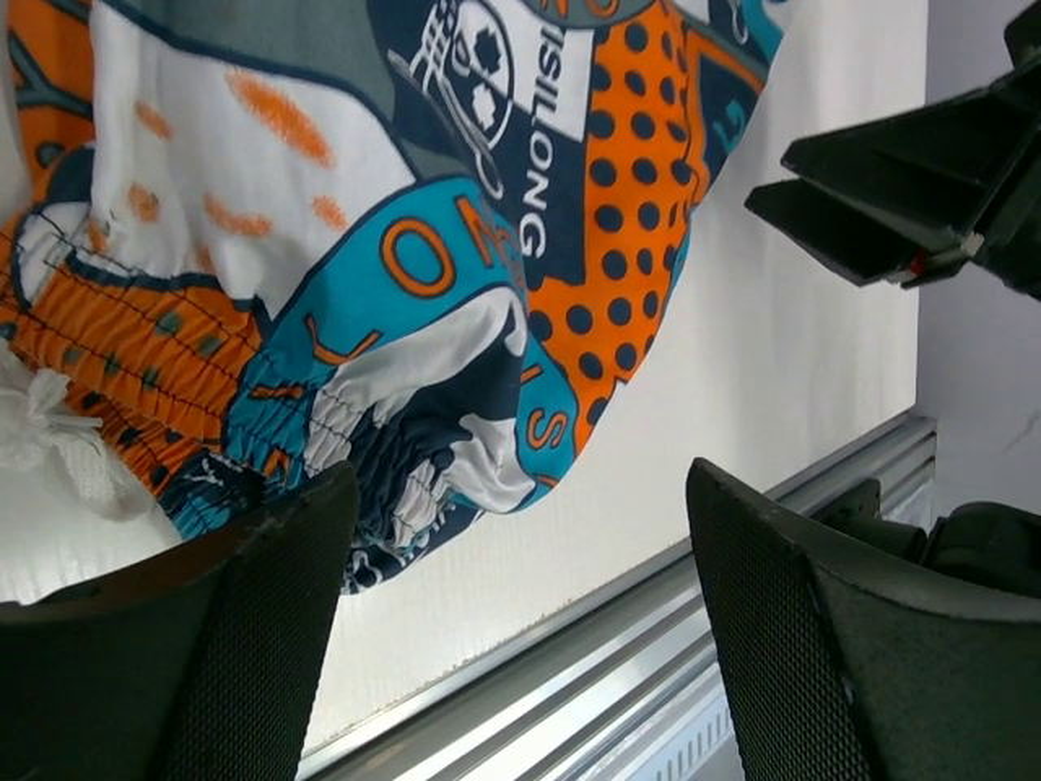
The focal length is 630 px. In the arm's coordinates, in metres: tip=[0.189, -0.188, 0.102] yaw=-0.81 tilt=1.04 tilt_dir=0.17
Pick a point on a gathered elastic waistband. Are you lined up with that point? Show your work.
Gathered elastic waistband: at (327, 440)
Spot straight below the gripper: (423, 447)
Error right in the image ≈ -0.027 m
Error up in the image ≈ 0.005 m
Image right, in the arm's axes = (cos(yaw), sin(yaw)) = (cos(-0.81), sin(-0.81)) = (0.689, -0.724)
Image up, in the arm's axes = (-sin(yaw), cos(yaw)) = (0.724, 0.689)
Move = error right * image right + error up * image up = -0.027 * (0.689, -0.724) + 0.005 * (0.724, 0.689) = (-0.015, 0.023) m
New position = tip + move = (0.189, -0.188) + (-0.015, 0.023) = (0.174, -0.165) m
Distance to move = sqrt((-0.015)^2 + 0.023^2) = 0.027 m
Lined up (within 0.02 m)? 0.027 >= 0.02, so no
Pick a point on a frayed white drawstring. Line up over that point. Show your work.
Frayed white drawstring: at (47, 431)
Spot straight below the gripper: (423, 447)
Error right in the image ≈ -0.080 m
Error up in the image ≈ 0.009 m
Image right, in the arm's axes = (cos(yaw), sin(yaw)) = (cos(-0.81), sin(-0.81)) = (0.689, -0.724)
Image up, in the arm's axes = (-sin(yaw), cos(yaw)) = (0.724, 0.689)
Move = error right * image right + error up * image up = -0.080 * (0.689, -0.724) + 0.009 * (0.724, 0.689) = (-0.049, 0.064) m
New position = tip + move = (0.189, -0.188) + (-0.049, 0.064) = (0.140, -0.124) m
Distance to move = sqrt((-0.049)^2 + 0.064^2) = 0.081 m
Already lined up (within 0.02 m)? 0.081 >= 0.02, so no
